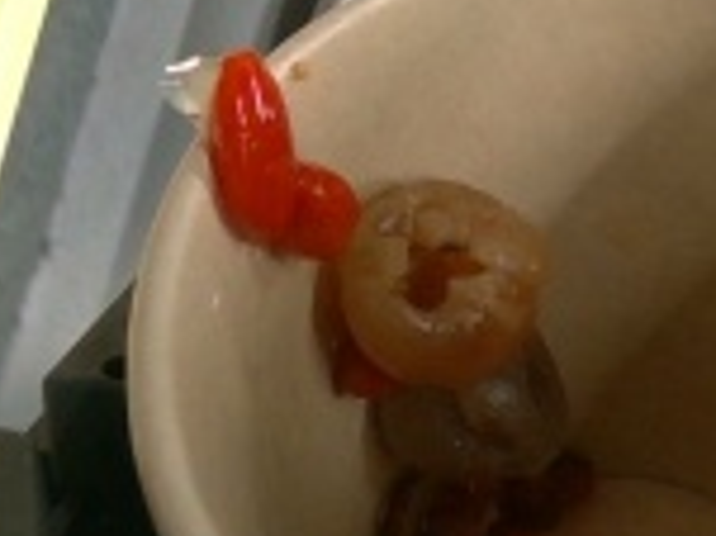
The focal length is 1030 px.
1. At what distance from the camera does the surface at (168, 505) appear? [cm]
6.6
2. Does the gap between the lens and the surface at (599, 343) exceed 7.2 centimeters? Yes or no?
Yes
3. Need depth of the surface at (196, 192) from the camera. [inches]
3.1
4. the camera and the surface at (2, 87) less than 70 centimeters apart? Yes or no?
Yes
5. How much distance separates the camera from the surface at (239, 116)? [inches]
3.2
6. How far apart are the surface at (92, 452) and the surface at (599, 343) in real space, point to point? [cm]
7.3
